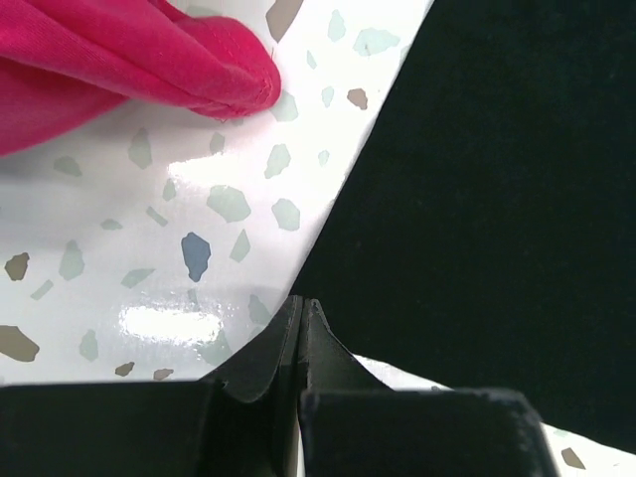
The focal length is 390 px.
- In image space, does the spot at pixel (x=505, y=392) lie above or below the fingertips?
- below
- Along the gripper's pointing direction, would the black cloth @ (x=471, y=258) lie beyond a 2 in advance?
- no
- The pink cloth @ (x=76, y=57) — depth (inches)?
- approx. 3.6 in
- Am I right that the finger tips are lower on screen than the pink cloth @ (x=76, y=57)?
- yes
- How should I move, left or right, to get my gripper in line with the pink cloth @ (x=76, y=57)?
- left
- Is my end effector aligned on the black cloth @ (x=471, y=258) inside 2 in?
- no
